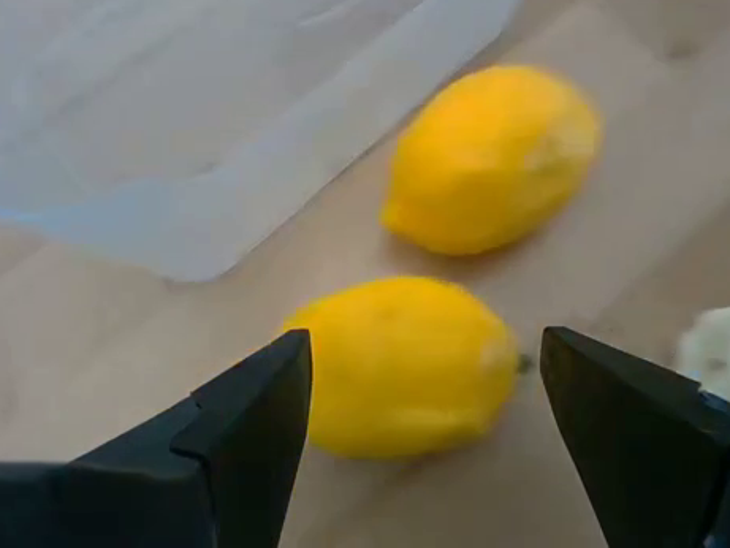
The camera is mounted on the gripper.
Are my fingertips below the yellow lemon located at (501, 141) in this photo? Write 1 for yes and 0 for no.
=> 1
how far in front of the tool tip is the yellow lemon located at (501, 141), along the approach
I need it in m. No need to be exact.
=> 0.05 meters
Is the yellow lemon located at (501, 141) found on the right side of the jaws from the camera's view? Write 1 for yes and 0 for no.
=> 1
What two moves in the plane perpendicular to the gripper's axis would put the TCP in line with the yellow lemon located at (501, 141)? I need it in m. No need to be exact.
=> right 0.02 meters, then up 0.04 meters
